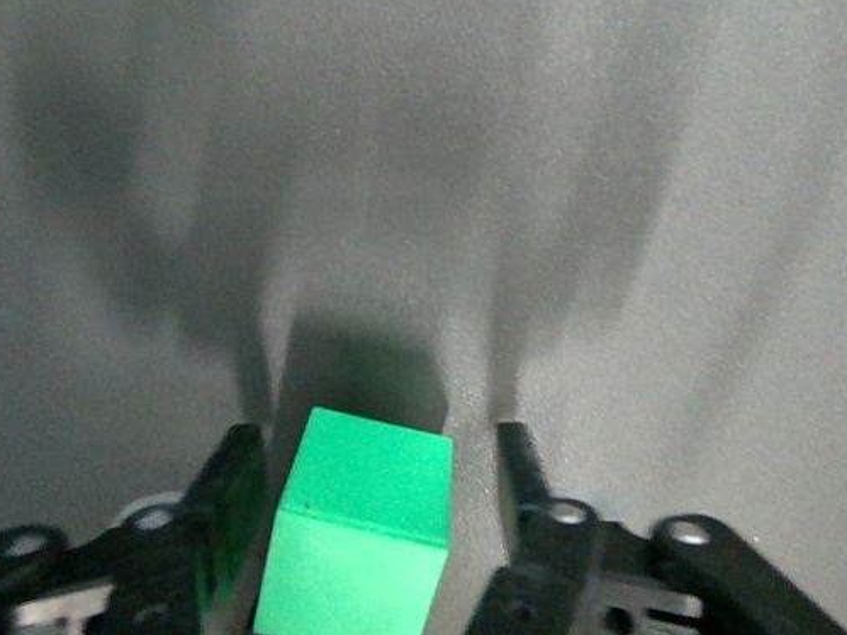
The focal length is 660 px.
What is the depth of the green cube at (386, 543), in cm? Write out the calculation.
Real size: about 3.4 cm
Edges: (277, 518), (446, 557)
Size in pixels = sqrt((446 - 277)^2 + (557 - 518)^2) = 173 px
Distance from the camera = focal length * real size / size in pixels = 660 * 3.4 / 173 = 13.0 cm
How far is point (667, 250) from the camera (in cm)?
15.7
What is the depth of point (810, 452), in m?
0.17
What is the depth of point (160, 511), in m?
0.12
